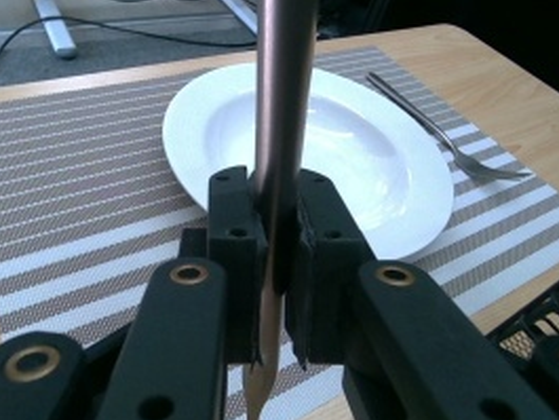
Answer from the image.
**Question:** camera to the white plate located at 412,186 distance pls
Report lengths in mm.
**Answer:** about 342 millimeters

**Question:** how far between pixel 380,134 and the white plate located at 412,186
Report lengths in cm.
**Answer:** about 6.0 centimeters

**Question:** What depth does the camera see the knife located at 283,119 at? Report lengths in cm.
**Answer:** about 8.0 centimeters

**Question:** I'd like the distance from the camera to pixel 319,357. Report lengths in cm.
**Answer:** about 8.7 centimeters

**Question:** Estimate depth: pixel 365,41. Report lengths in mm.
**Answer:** about 555 millimeters

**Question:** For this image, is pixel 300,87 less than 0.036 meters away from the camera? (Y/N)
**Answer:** N

